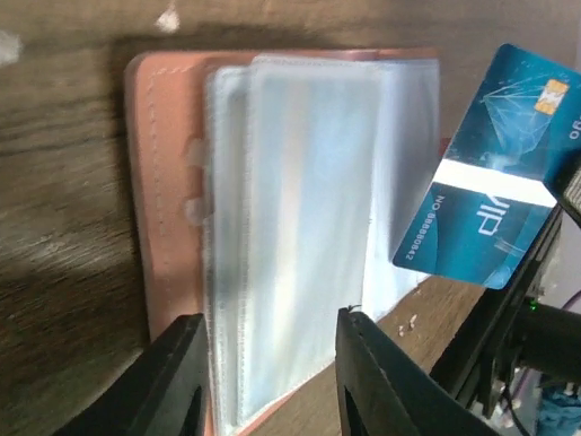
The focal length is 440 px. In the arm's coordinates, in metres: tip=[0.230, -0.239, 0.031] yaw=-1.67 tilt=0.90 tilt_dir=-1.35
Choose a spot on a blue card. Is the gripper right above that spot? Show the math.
Blue card: pixel (537, 112)
Spot straight below the gripper: (223, 317)
Gap right in the image ≈ 0.107 m
Gap up in the image ≈ 0.045 m
Image right, in the arm's axes = (cos(yaw), sin(yaw)) = (cos(-1.67), sin(-1.67)) = (-0.099, -0.995)
Image up, in the arm's axes = (-sin(yaw), cos(yaw)) = (0.995, -0.099)
Move = gap right * image right + gap up * image up = 0.107 * (-0.099, -0.995) + 0.045 * (0.995, -0.099) = (0.034, -0.111) m
Goal = tip + move = (0.230, -0.239) + (0.034, -0.111) = (0.264, -0.350) m
Distance to move = sqrt(0.034^2 + (-0.111)^2) = 0.116 m
Lined up (within 0.02 m)? 0.116 >= 0.02, so no
